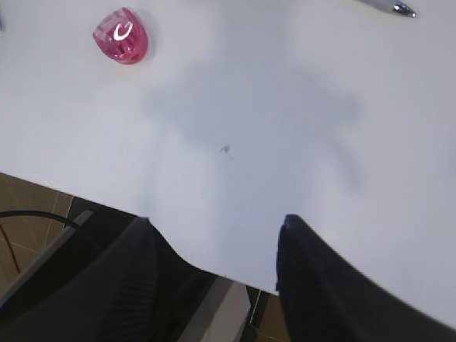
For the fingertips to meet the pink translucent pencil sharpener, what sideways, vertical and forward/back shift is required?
The TCP reaches the pink translucent pencil sharpener after a tool-frame translation of 6.8 cm left, 2.7 cm up and 21.1 cm forward.
